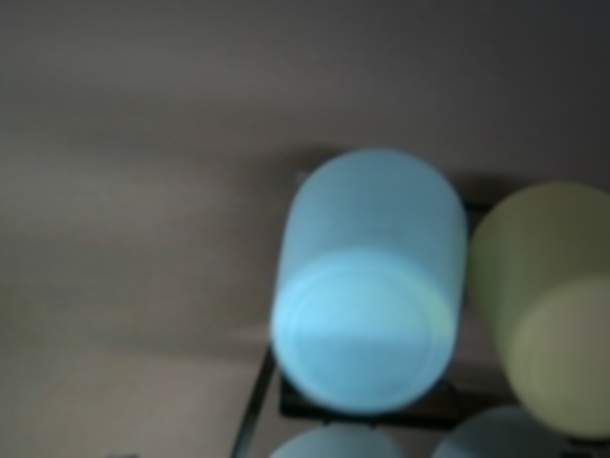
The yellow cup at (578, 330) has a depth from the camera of 21.0 centimeters.
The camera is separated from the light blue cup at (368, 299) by 21.2 centimeters.
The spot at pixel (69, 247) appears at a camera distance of 39.1 centimeters.
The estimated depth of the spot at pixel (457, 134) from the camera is 35.6 centimeters.
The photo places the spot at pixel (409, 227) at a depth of 22.7 centimeters.
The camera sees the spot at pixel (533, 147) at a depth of 35.4 centimeters.
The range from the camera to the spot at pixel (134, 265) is 39.1 centimeters.
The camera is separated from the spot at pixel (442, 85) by 35.0 centimeters.
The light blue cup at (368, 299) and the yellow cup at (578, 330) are 6.6 centimeters apart.
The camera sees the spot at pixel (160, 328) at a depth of 40.0 centimeters.
